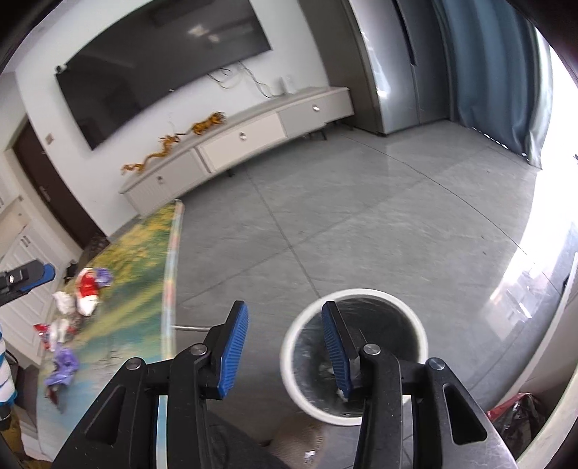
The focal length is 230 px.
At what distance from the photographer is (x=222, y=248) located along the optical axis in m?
1.04

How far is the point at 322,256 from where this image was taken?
823 mm

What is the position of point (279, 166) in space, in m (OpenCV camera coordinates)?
(-0.061, -0.461, 1.481)

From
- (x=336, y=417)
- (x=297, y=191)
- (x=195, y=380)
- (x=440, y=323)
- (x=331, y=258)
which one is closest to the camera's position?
(x=195, y=380)

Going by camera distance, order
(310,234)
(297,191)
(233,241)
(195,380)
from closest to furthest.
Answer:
(195,380) < (310,234) < (233,241) < (297,191)

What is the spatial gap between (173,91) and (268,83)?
2.357 ft

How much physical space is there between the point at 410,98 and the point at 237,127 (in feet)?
4.04

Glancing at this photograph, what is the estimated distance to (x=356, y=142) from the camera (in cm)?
143.6

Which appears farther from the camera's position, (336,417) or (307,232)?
(307,232)

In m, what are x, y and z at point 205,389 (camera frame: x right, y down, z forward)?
(-0.028, 0.052, 0.058)

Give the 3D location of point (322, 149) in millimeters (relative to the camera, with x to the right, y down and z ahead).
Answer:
(234, -606, 1495)

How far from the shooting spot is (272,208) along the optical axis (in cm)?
114.7

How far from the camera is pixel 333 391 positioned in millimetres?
382

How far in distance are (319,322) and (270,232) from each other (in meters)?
0.64

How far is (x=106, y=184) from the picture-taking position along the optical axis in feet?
4.50

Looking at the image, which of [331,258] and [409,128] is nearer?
[331,258]

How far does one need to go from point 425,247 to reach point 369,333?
18.16 inches

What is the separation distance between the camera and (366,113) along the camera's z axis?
138.9cm

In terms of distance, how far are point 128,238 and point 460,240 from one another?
107.1 cm

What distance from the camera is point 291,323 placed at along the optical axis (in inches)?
26.20

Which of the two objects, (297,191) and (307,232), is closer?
(307,232)

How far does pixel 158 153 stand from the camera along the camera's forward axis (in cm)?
137.6

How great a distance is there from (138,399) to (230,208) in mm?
1305
